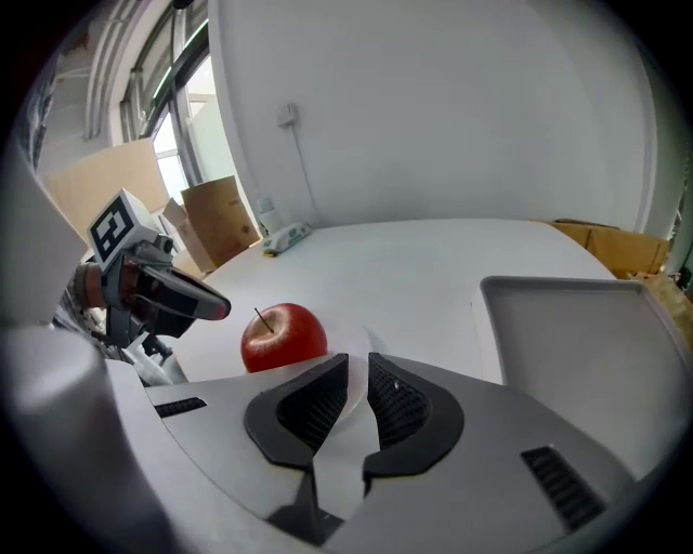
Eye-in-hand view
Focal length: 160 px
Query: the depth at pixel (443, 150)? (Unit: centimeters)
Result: That's 42.5 centimeters.
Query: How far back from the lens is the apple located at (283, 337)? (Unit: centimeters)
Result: About 12.7 centimeters from the camera.
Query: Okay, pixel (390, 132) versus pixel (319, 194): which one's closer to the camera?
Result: Pixel (390, 132) is the nearer one.
